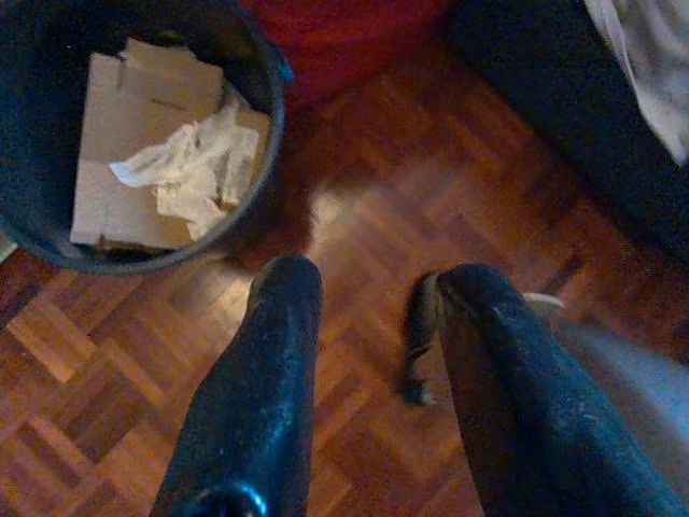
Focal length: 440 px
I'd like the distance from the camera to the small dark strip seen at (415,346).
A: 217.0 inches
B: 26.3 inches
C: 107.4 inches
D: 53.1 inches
B
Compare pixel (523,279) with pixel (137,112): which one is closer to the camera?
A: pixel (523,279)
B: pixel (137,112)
B
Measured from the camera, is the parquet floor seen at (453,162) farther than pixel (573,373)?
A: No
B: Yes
B
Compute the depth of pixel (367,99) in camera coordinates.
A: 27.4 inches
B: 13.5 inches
A
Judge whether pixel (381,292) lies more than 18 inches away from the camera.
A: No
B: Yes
B
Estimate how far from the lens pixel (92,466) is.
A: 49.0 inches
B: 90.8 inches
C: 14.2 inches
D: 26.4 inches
D
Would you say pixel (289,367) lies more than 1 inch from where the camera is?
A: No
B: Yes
B
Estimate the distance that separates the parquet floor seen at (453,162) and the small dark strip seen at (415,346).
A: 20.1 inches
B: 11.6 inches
B
